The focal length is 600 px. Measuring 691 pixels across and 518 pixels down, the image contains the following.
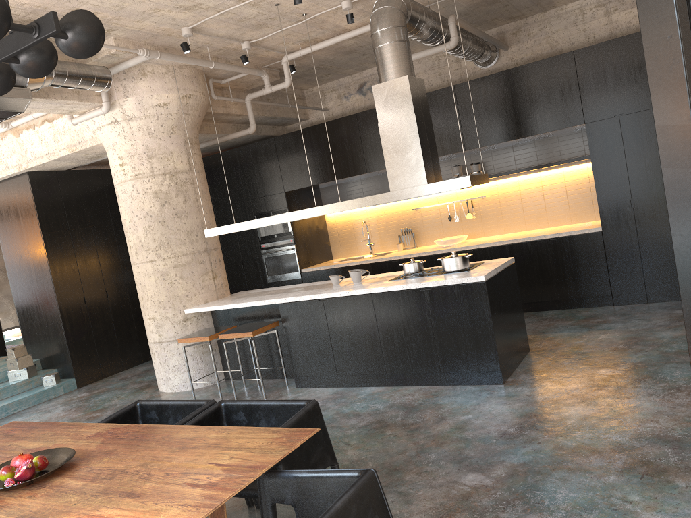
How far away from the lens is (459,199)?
8885mm

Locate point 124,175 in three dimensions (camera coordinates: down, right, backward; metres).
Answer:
(-0.95, -2.52, -6.83)

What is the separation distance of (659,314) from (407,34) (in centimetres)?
394

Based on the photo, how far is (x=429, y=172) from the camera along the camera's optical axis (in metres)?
5.48

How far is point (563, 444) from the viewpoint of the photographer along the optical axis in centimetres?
375

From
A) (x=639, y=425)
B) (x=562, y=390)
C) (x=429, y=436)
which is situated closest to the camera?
(x=639, y=425)

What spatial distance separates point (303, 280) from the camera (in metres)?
9.27

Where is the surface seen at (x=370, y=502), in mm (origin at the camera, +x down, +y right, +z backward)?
(859, 87, -2107)

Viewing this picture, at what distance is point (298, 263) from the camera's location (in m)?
9.26

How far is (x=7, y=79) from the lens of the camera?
2.65 meters

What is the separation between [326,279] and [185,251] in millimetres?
2684

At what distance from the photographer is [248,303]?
6.29 meters

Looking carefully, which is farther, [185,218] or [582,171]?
[582,171]

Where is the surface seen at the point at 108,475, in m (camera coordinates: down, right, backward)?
(0.93, -1.02, -2.57)

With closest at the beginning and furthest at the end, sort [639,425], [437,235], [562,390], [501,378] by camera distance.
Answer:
[639,425] < [562,390] < [501,378] < [437,235]

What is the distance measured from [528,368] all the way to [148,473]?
378 cm

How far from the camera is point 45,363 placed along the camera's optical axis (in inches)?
334

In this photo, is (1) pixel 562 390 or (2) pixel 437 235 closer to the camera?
(1) pixel 562 390

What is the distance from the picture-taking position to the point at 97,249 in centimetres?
876

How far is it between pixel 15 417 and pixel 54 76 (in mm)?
4285

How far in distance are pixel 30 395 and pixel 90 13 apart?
6.70 m

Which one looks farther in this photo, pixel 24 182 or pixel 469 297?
pixel 24 182

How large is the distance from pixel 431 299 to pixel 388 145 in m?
1.48
